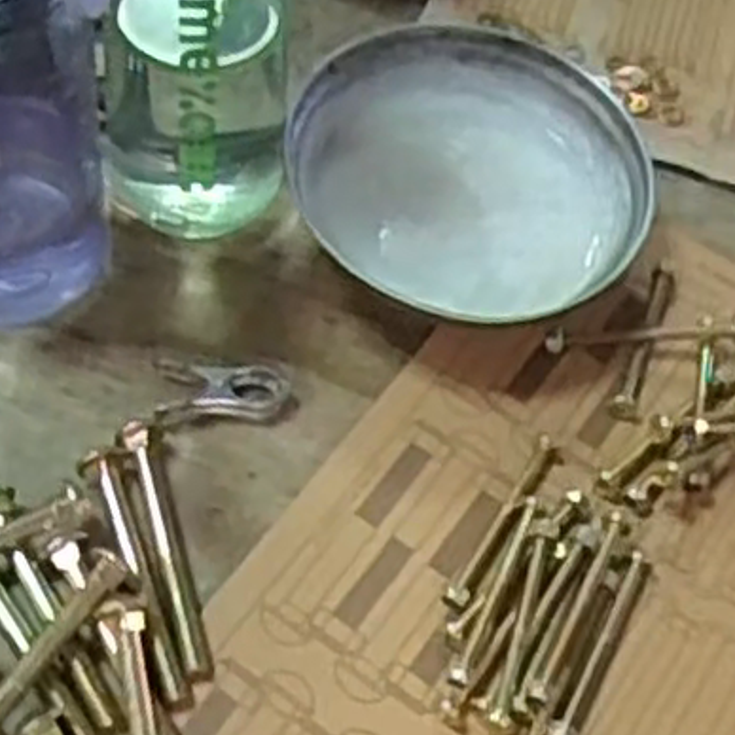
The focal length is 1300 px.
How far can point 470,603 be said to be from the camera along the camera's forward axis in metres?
0.455

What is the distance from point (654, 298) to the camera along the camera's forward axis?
0.537m

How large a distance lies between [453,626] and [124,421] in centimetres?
14.3

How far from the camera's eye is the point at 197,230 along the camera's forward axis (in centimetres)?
53.7

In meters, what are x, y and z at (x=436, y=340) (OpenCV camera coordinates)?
(0.027, -0.011, 0.517)

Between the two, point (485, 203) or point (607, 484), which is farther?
point (485, 203)

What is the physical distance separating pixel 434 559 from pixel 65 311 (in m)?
0.178

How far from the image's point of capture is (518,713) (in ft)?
1.428

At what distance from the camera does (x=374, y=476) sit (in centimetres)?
48.7

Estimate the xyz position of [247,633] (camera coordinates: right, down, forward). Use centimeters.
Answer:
(-4.2, 9.2, 44.9)

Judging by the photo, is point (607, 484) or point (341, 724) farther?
point (607, 484)

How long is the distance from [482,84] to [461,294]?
11.2 centimetres

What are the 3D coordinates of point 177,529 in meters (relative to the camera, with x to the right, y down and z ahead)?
(-0.069, 0.058, 0.466)

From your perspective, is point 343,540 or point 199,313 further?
point 199,313

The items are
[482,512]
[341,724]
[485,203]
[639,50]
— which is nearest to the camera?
[341,724]

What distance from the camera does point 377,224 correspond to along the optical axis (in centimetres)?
51.7

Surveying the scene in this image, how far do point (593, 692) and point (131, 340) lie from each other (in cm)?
21.7

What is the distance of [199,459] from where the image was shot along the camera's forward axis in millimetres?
485

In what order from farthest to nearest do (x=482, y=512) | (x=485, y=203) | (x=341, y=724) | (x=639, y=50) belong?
(x=639, y=50) > (x=485, y=203) > (x=482, y=512) > (x=341, y=724)

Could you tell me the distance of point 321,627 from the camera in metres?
0.454

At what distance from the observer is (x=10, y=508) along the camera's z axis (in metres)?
0.453

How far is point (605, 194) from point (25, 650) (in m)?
0.287

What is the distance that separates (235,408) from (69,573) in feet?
0.297
